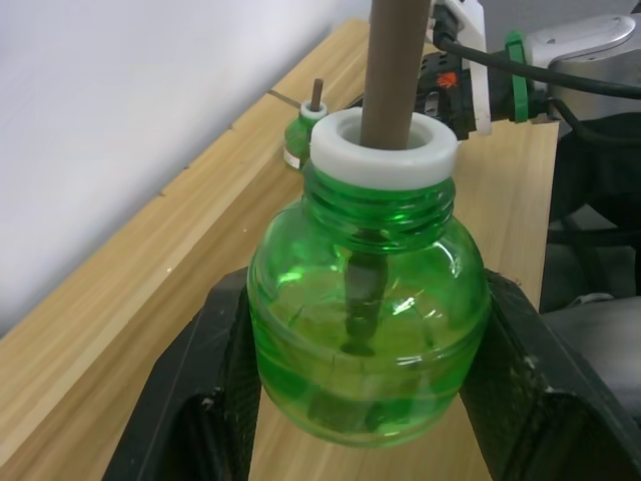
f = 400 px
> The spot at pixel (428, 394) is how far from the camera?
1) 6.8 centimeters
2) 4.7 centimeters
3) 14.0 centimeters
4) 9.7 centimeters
1)
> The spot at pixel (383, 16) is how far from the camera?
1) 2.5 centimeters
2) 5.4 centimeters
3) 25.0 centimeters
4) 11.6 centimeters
2)
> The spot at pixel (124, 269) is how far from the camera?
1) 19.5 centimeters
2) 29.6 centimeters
2)
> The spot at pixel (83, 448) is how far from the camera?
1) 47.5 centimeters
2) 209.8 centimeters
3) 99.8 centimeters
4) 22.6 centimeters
4)
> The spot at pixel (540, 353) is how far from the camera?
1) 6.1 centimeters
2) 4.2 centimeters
1)
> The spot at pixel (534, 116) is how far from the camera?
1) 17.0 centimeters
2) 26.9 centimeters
2)
